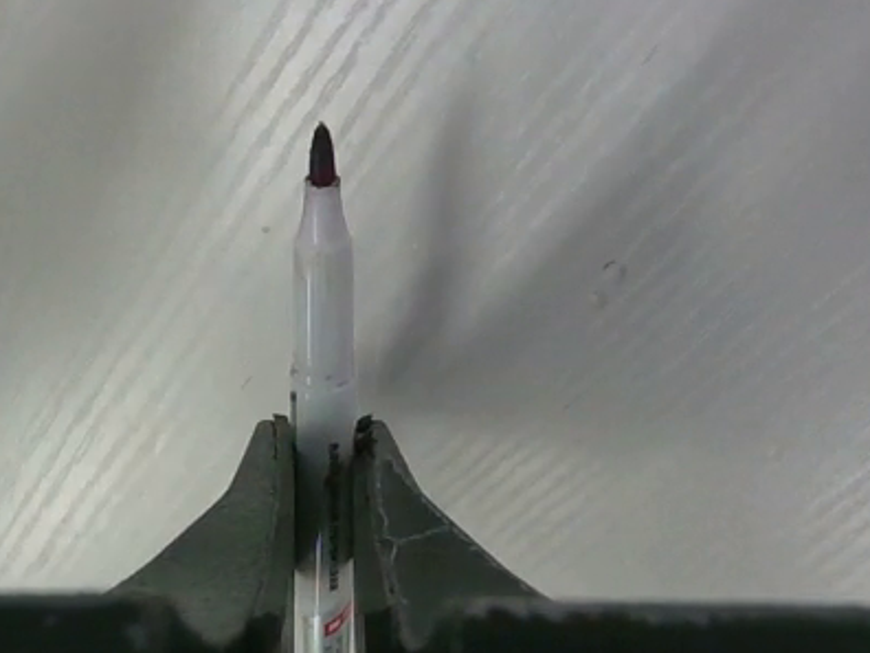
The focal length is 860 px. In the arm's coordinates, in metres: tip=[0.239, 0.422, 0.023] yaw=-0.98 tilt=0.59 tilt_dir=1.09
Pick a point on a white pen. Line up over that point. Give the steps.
White pen: pixel (324, 264)
Spot straight below the gripper: (351, 401)
Error right in the picture ≈ 0.007 m, after correcting for the viewing angle (in raw pixels, the point is left of the landing spot)
Error up in the picture ≈ 0.037 m
Picture right, in the arm's axes = (cos(yaw), sin(yaw)) = (cos(-0.98), sin(-0.98)) = (0.557, -0.830)
Picture up, in the arm's axes = (-sin(yaw), cos(yaw)) = (0.830, 0.557)
Move = error right · picture right + error up · picture up = 0.007 · (0.557, -0.830) + 0.037 · (0.830, 0.557) = (0.035, 0.015) m
Target = tip + move = (0.239, 0.422) + (0.035, 0.015) = (0.274, 0.437) m
Distance to move = √(0.035² + 0.015²) = 0.038 m
Lined up before moving (within 0.02 m)? 0.038 ≥ 0.02, so no
